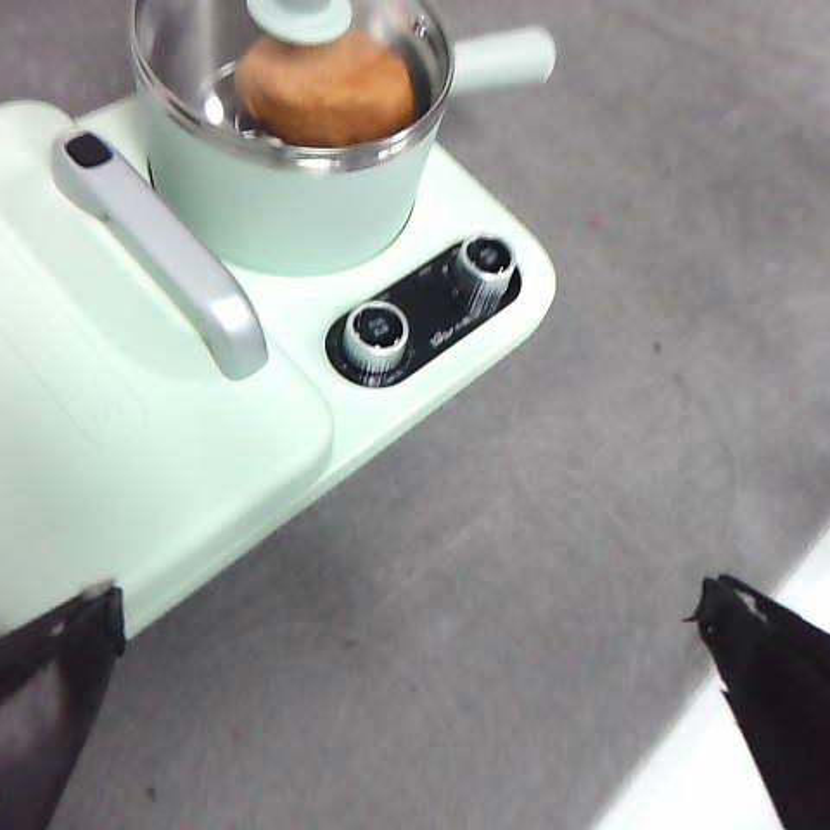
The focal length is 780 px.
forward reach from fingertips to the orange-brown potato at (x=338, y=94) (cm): 32.5
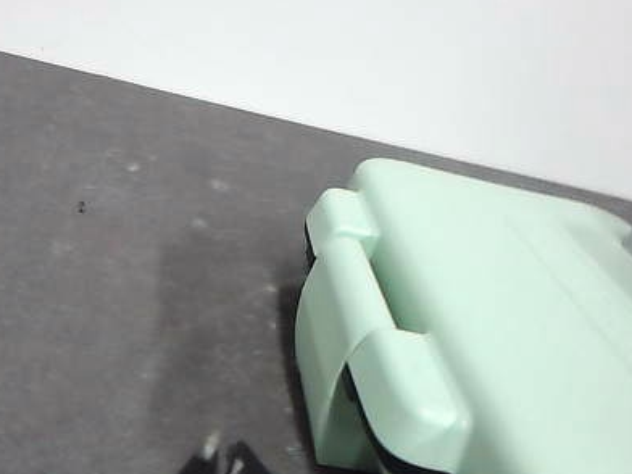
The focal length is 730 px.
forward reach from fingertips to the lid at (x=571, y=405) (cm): 10.5
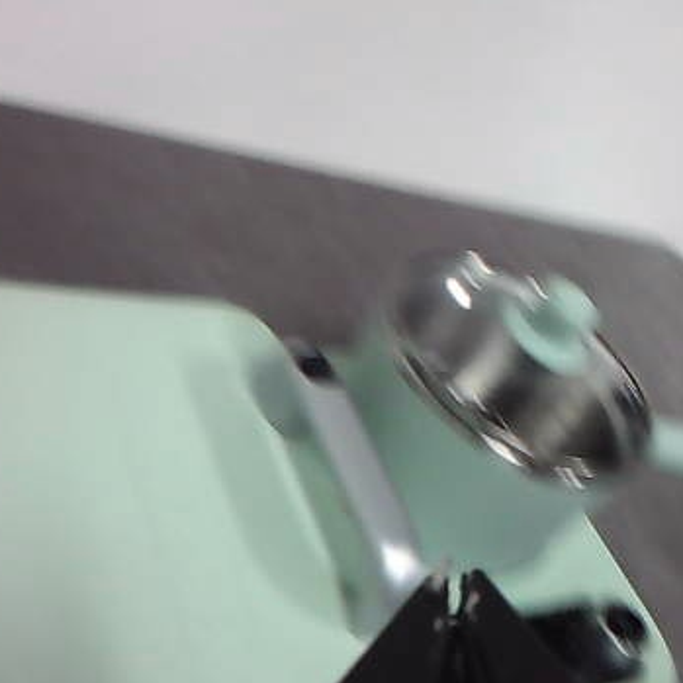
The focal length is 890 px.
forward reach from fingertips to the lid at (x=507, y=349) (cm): 31.2
